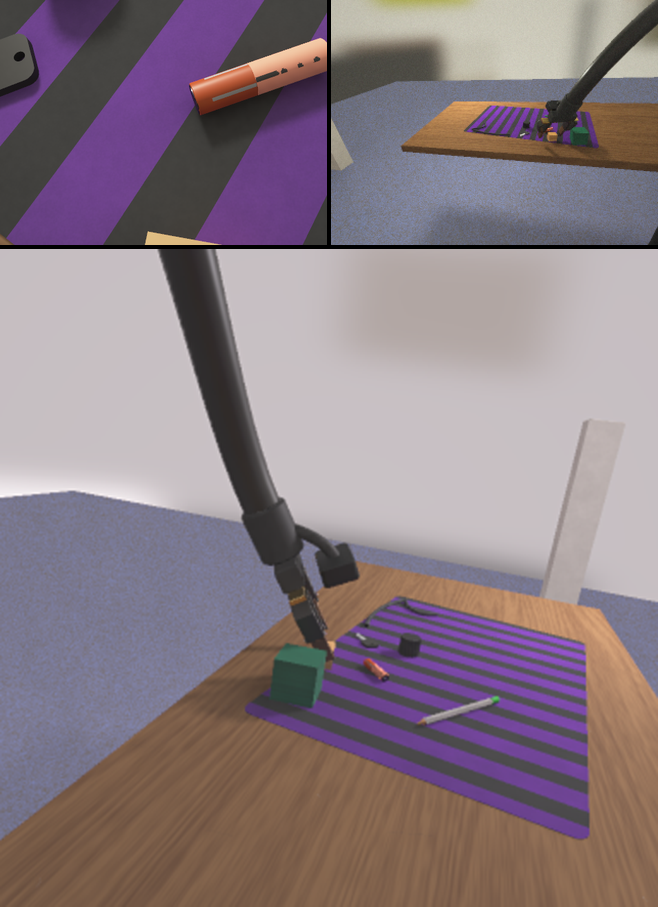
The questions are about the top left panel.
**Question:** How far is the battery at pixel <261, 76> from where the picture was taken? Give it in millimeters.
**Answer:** Approximately 113mm.

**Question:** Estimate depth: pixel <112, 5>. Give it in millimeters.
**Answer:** Its depth is about 144mm.

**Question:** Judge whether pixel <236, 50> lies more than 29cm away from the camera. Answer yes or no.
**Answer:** no

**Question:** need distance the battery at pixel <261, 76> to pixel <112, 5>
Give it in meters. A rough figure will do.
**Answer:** Just about 0.06m.

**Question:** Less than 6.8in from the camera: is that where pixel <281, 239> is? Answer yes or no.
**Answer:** yes

